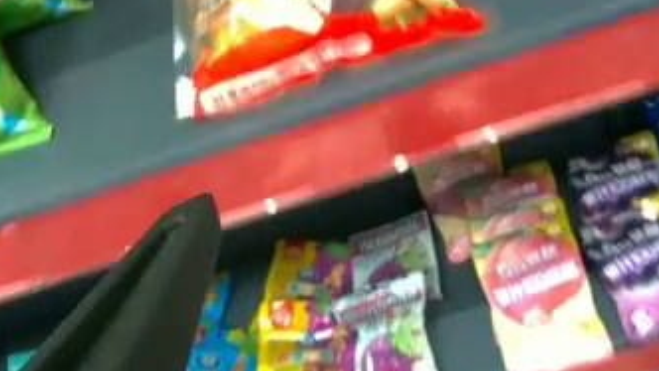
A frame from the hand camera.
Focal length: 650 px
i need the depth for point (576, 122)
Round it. About 78 cm
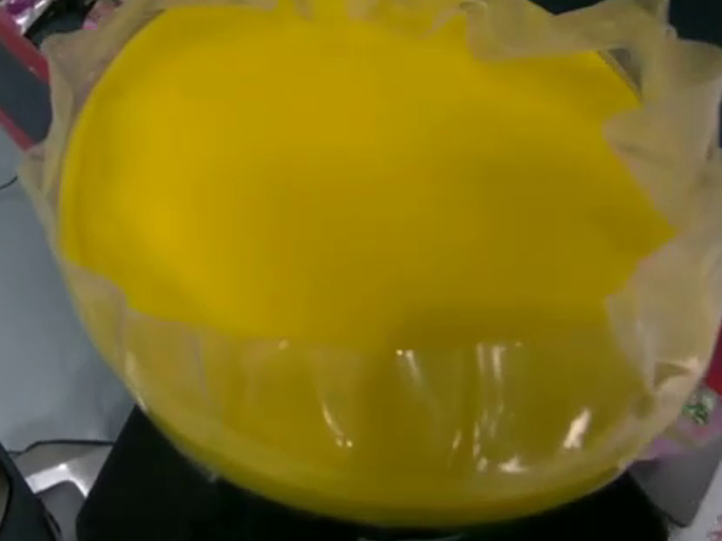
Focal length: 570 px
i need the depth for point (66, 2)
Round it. About 100 cm
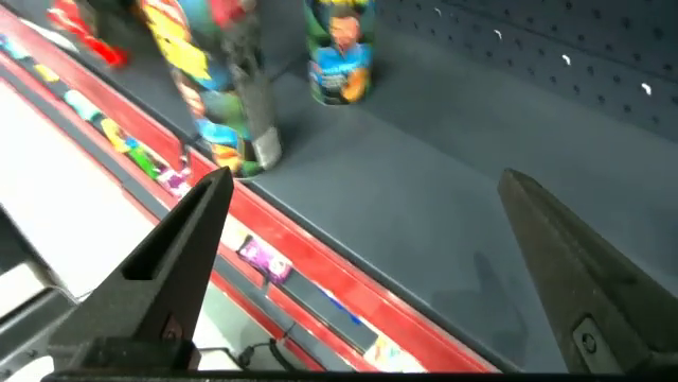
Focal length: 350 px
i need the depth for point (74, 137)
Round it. About 146 cm
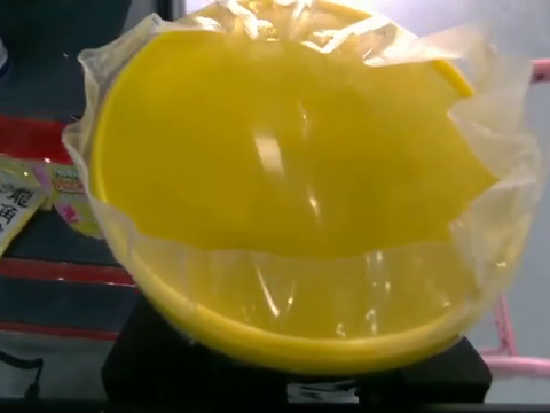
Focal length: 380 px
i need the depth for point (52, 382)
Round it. About 98 cm
